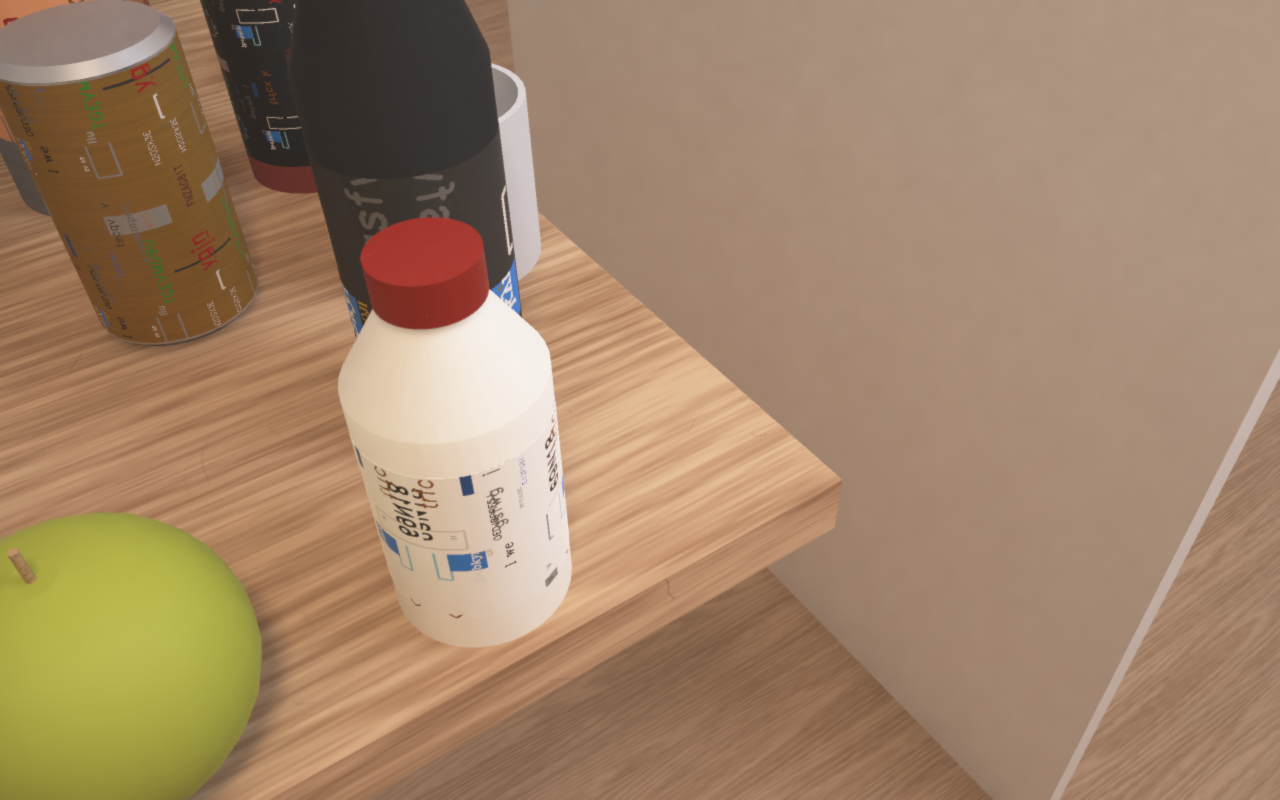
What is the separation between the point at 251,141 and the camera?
51.1 centimetres

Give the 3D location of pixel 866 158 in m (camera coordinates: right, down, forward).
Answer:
(0.163, -0.174, 0.750)

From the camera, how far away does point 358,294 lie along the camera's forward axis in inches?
13.50

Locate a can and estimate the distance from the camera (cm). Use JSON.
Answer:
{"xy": [127, 168], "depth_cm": 37.8}

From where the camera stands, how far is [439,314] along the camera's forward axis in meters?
0.253

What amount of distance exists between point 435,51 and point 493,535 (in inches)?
5.36

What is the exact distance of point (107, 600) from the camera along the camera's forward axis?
0.807ft

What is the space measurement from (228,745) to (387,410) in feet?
0.318

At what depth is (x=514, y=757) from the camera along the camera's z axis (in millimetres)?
985

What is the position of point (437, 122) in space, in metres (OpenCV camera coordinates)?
(-0.058, -0.080, 0.300)

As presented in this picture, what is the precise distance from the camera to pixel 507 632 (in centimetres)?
32.0

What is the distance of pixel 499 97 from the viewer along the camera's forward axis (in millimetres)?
457

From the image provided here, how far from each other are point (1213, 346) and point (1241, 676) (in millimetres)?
617

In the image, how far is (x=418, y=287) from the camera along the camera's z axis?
0.246 m

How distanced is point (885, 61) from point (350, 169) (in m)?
0.490

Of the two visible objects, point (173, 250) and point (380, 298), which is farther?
point (173, 250)

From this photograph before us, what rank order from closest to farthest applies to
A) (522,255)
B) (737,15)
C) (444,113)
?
1. (444,113)
2. (522,255)
3. (737,15)

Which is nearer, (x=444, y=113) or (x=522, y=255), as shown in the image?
(x=444, y=113)
